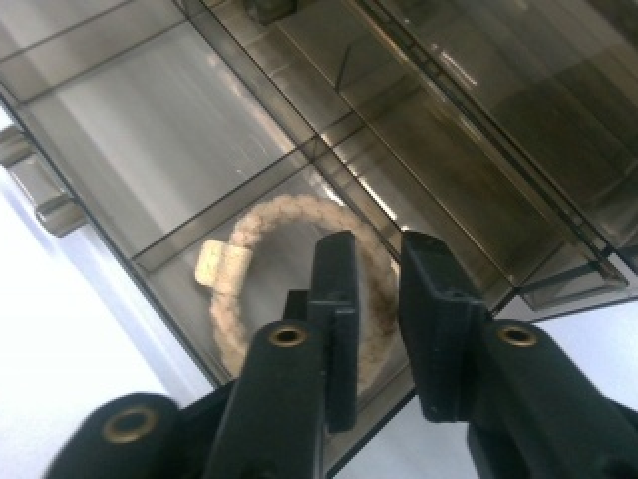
Estimate depth: the small metal handle at pixel (32, 180). Report lengths in m.
0.121 m
distance camera pixel (585, 224)
Report lengths in m.
0.079 m
Need depth of pixel (355, 74) from the camera. Report lengths in m.
0.113 m
Identify the one closer to the camera: pixel (288, 152) or pixel (591, 230).
pixel (591, 230)
quick q: pixel (234, 296) farther from cam than pixel (341, 176)? Reply YES or NO.
NO
Depth to pixel (397, 208), please. Report lengths in m.
0.148 m
